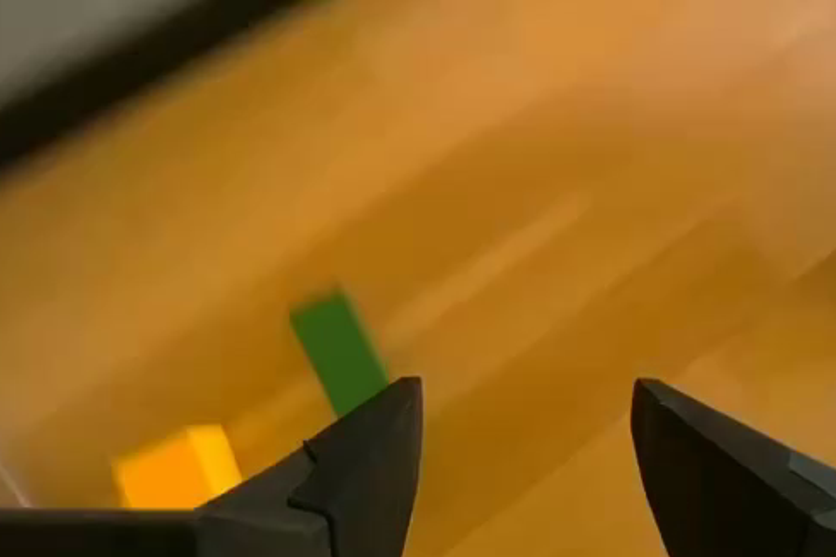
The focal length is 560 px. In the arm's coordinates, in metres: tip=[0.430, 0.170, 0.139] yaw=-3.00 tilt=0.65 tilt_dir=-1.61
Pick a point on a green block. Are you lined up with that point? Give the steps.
Green block: at (340, 350)
Where the gripper would land if it went straight down: (456, 448)
Offset right in the picture: about -0.052 m
Offset up in the picture: about 0.042 m
Picture right, in the arm's axes = (cos(yaw), sin(yaw)) = (cos(-3.00), sin(-3.00)) = (-0.990, -0.141)
Picture up, in the arm's axes = (-sin(yaw), cos(yaw)) = (0.141, -0.990)
Move = offset right * picture right + offset up * picture up = -0.052 * (-0.990, -0.141) + 0.042 * (0.141, -0.990) = (0.057, -0.034) m
Target = tip + move = (0.430, 0.170) + (0.057, -0.034) = (0.487, 0.136) m
Distance to move = sqrt(0.057^2 + (-0.034)^2) = 0.066 m
Lined up (within 0.02 m)? 0.066 >= 0.02, so no
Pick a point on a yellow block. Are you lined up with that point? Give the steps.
Yellow block: at (180, 472)
Where the gripper would land if it went straight down: (456, 448)
Offset right in the picture: about -0.105 m
Offset up in the picture: about -0.010 m
Picture right, in the arm's axes = (cos(yaw), sin(yaw)) = (cos(-3.00), sin(-3.00)) = (-0.990, -0.141)
Picture up, in the arm's axes = (-sin(yaw), cos(yaw)) = (0.141, -0.990)
Move = offset right * picture right + offset up * picture up = -0.105 * (-0.990, -0.141) + (-0.010) * (0.141, -0.990) = (0.103, 0.025) m
Target = tip + move = (0.430, 0.170) + (0.103, 0.025) = (0.533, 0.195) m
Distance to move = sqrt(0.103^2 + 0.025^2) = 0.106 m
Lined up (within 0.02 m)? 0.106 >= 0.02, so no
